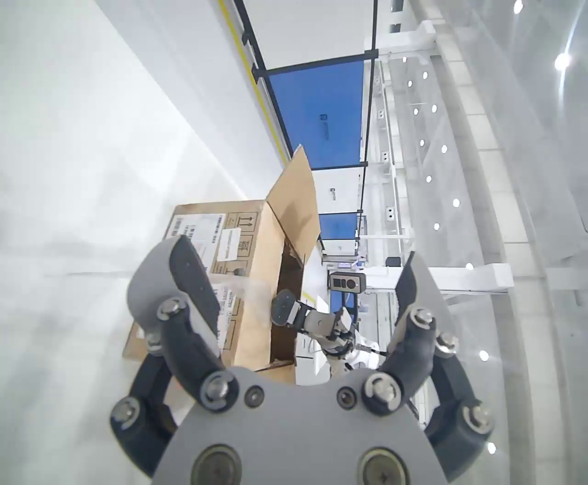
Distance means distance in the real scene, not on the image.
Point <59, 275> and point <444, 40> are 322 in apart.
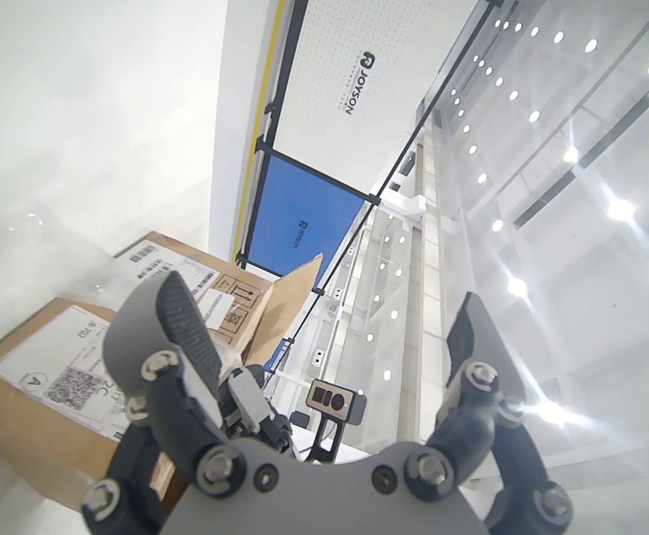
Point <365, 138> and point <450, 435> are 94 in apart.
